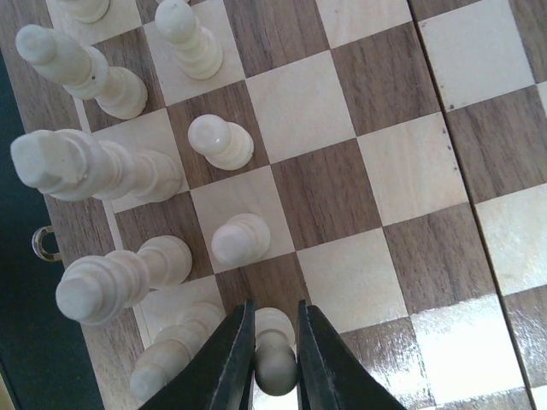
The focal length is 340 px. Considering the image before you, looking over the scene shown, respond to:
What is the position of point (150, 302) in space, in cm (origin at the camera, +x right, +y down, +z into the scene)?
(-4.4, 3.4, 11.9)

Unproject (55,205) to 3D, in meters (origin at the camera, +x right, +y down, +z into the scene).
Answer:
(-0.081, -0.001, 0.123)

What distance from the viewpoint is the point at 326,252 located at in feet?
0.366

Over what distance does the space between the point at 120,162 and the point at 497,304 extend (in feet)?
0.392

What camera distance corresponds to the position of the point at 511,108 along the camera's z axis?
0.104 m

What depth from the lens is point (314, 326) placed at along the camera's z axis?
0.248 ft

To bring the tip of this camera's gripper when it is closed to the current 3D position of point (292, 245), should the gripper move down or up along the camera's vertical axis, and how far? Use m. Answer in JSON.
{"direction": "up", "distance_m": 0.020}

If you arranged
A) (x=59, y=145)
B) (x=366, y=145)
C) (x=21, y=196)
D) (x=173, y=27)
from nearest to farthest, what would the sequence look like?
(x=59, y=145) < (x=173, y=27) < (x=366, y=145) < (x=21, y=196)

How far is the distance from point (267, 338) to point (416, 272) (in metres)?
0.053

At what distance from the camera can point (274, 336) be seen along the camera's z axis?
96 mm

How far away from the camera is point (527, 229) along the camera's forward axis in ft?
0.342

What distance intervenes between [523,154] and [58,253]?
0.562 ft

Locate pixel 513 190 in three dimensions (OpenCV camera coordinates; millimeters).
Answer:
(75, -5, 105)

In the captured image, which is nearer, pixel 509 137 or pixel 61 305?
pixel 61 305

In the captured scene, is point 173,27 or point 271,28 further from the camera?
point 271,28

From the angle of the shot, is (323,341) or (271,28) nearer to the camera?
(323,341)

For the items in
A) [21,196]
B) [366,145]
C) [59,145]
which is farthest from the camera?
[21,196]

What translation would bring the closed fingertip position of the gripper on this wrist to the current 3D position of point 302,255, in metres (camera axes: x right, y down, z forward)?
(0.009, -0.017, 0.017)

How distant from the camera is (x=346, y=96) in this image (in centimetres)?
11.0

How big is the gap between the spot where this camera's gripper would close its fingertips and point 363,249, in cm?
3.7

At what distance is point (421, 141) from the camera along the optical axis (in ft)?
0.352

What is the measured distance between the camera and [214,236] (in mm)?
90

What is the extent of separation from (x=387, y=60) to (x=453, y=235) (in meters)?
0.060

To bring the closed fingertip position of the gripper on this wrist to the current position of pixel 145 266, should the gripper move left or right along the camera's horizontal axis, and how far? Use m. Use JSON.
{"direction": "left", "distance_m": 0.034}

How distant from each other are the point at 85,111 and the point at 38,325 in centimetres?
10.1

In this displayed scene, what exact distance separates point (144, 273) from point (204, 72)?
0.068 m

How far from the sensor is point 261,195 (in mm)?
114
